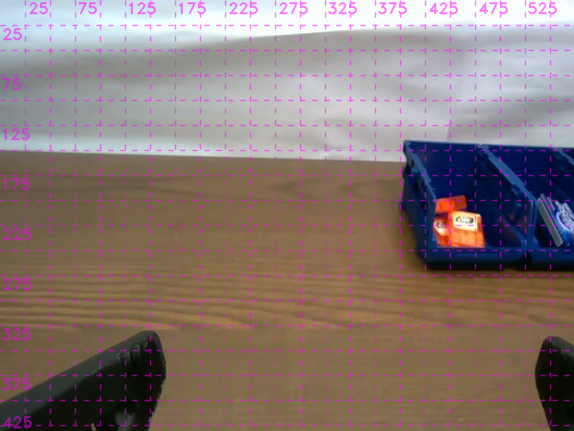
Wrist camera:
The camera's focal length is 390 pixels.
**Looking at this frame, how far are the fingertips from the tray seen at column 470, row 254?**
311 millimetres.

